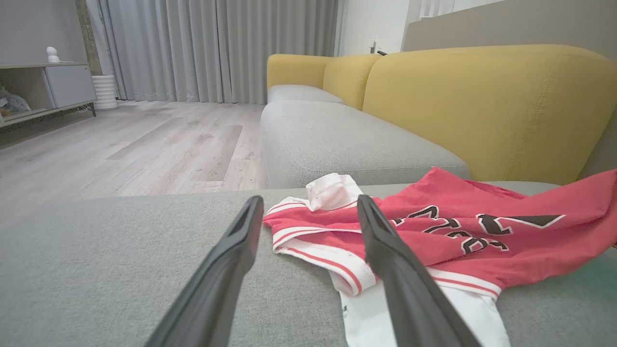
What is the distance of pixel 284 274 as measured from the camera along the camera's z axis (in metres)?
0.22

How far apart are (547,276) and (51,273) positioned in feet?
1.56

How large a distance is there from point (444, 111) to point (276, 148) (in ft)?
2.06

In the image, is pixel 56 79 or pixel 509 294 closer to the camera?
pixel 509 294

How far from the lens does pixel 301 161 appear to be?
62.0 cm

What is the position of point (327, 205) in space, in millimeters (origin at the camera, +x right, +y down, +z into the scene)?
(23, 27, 301)

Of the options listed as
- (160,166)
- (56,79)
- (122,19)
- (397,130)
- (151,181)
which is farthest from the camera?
(122,19)

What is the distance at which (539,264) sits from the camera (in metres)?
0.21

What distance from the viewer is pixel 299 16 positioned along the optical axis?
3.06 m

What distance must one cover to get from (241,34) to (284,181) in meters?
3.20

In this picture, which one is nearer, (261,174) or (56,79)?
(261,174)

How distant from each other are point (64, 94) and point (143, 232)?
2.51 meters

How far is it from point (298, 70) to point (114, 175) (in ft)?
6.72

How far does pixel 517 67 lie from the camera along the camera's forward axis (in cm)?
60.9

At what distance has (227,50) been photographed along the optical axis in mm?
3090

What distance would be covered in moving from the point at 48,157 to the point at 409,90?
204.3cm

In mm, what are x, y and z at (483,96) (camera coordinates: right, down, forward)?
(530, -267, 699)

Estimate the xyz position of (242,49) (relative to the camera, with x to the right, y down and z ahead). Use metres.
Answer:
(-0.898, -1.806, 3.121)

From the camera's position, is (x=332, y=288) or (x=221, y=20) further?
(x=221, y=20)

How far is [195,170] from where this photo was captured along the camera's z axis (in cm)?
128.7

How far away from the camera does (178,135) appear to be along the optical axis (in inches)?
72.57

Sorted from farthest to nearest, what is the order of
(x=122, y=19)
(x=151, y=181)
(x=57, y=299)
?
(x=122, y=19) → (x=151, y=181) → (x=57, y=299)

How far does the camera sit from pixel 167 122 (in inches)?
85.39
